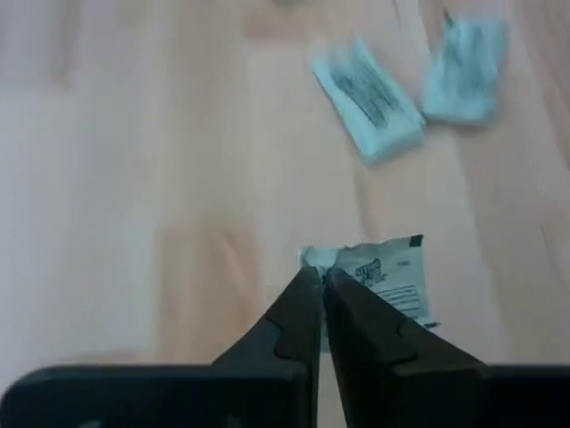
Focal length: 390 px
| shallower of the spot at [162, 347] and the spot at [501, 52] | the spot at [162, 347] |
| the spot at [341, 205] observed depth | 16.1 centimeters |
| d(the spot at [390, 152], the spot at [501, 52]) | 7.3 centimeters |
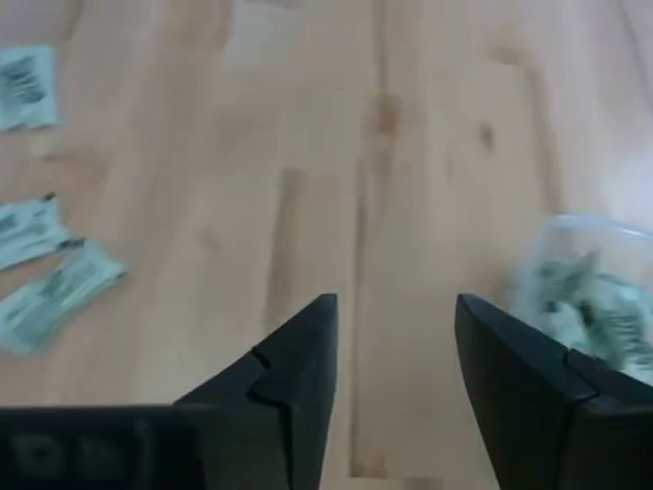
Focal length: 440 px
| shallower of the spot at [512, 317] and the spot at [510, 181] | the spot at [512, 317] |
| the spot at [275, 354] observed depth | 7.4 centimeters |
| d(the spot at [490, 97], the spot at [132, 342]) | 26.1 centimeters |
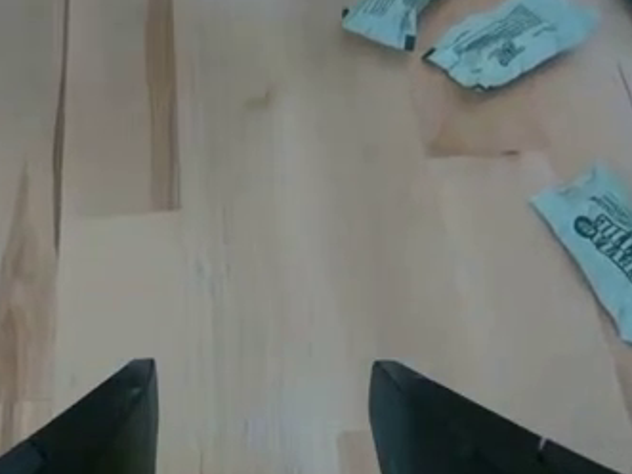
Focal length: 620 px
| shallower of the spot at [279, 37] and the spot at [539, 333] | the spot at [539, 333] |
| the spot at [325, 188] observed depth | 22.2 centimeters |
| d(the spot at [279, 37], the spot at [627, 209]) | 13.8 centimeters |
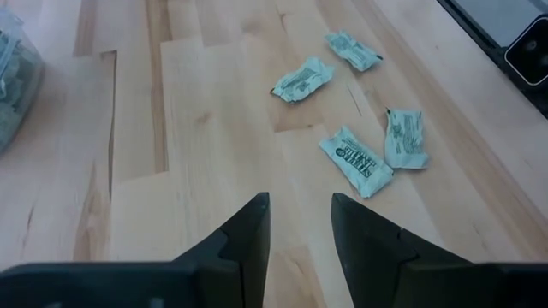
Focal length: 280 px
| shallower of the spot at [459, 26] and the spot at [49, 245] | the spot at [49, 245] |
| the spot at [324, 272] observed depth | 17.7 centimeters |
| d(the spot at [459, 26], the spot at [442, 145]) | 16.3 centimeters |
